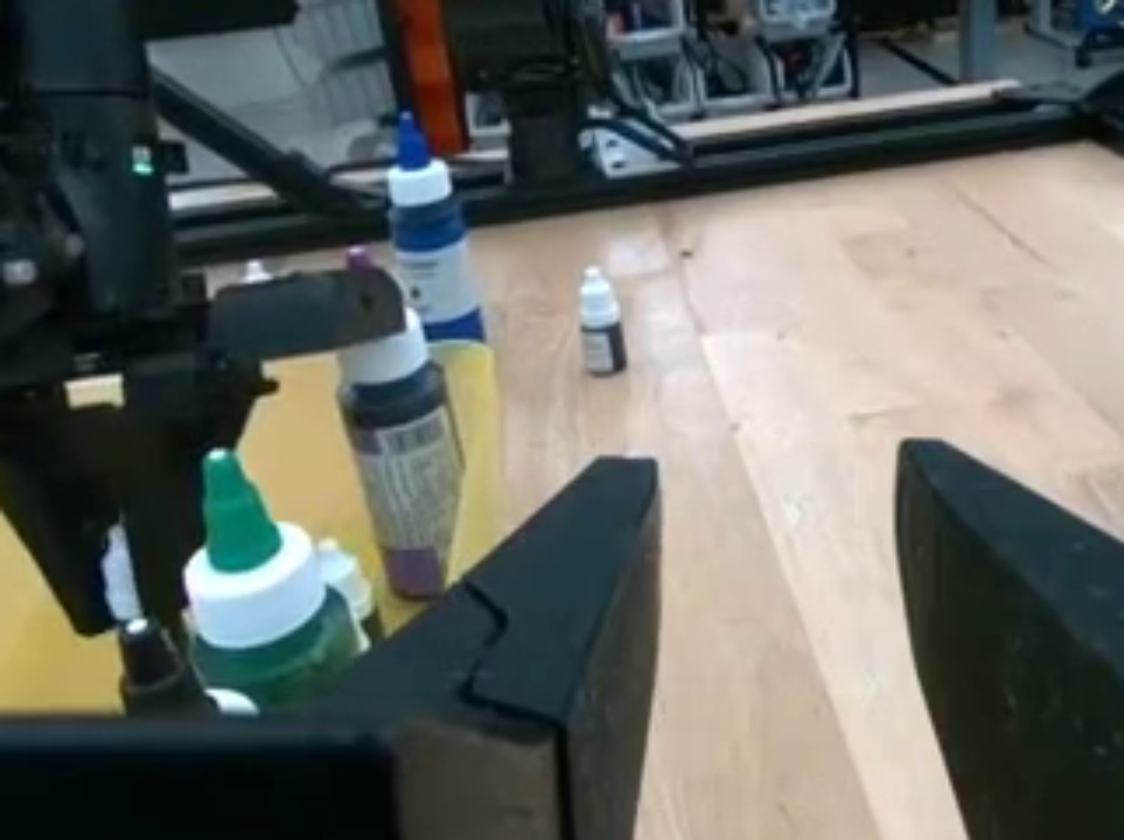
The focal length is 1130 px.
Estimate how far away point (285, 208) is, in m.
0.752
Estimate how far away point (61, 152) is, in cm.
29.0
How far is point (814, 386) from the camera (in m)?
0.488
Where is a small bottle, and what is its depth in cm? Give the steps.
Position in the image: (397, 411)
Opposite edges: (359, 470), (461, 445)
Span in pixels = sqrt((461 - 359)^2 + (470 - 445)^2) = 105 px
Actual span ≈ 3.3 cm
Distance from the camera = focal length * actual span / span in pixels = 1130 * 3.3 / 105 = 35.5 cm
